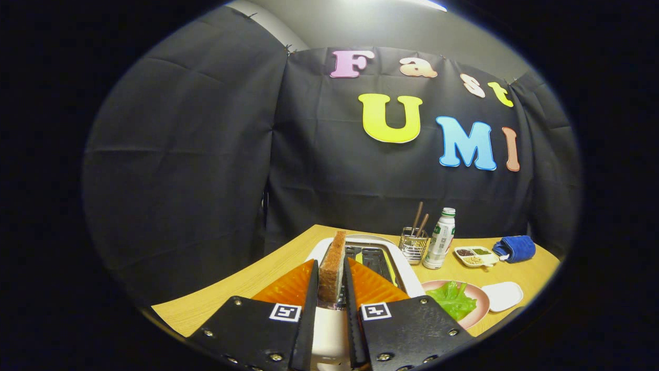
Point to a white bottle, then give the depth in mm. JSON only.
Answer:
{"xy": [441, 239], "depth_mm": 373}

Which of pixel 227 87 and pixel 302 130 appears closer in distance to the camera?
pixel 227 87

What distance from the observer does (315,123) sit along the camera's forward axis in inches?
32.74

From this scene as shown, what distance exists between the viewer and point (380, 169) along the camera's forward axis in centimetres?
75.8

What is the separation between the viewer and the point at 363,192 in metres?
0.78

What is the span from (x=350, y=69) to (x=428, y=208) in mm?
989

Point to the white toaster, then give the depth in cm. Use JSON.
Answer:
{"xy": [409, 272], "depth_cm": 15.8}

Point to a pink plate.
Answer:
(483, 300)

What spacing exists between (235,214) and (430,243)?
0.80 metres

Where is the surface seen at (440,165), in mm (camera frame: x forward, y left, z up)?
(686, -524, 112)

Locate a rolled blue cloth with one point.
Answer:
(516,248)

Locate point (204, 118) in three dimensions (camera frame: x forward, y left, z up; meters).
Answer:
(0.497, 0.500, 0.312)

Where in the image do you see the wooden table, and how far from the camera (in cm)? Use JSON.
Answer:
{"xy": [243, 285], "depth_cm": 29.5}

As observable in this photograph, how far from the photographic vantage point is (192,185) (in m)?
0.51

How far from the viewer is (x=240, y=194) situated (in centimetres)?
73.9

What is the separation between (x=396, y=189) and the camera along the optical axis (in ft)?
2.43

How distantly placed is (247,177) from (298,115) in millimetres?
462

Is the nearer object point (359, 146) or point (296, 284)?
point (296, 284)

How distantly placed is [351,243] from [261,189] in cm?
73.1

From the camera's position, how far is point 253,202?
81.7cm

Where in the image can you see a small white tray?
(504, 295)

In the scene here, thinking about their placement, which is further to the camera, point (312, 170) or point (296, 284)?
point (312, 170)

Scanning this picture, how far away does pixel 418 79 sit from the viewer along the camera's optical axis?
703mm
